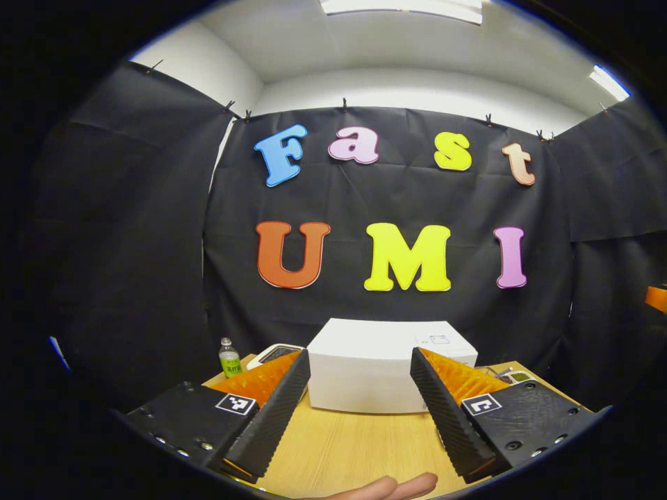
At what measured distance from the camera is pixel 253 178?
3.087 feet

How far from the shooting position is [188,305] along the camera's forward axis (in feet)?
2.567

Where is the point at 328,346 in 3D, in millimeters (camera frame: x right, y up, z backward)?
(-17, -256, -476)

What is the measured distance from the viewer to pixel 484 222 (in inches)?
30.81

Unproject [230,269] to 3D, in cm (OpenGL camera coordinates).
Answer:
(-45.0, -9.4, -88.7)

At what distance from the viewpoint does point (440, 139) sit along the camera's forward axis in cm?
85.3

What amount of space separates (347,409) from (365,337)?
23.8 cm

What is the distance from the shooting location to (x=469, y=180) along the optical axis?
0.819m

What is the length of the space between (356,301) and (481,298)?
0.518m

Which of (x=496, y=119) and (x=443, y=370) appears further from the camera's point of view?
(x=496, y=119)

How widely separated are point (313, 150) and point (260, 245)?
536mm

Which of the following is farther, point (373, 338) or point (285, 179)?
point (285, 179)

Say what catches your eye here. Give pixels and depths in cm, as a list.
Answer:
- shut white microwave oven (385,364): 40.4 cm

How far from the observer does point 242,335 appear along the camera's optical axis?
2.873 feet

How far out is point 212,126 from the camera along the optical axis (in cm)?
81.3

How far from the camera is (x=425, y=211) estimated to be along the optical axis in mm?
842

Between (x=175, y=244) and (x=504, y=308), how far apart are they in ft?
4.679

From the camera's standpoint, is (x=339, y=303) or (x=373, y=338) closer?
(x=373, y=338)
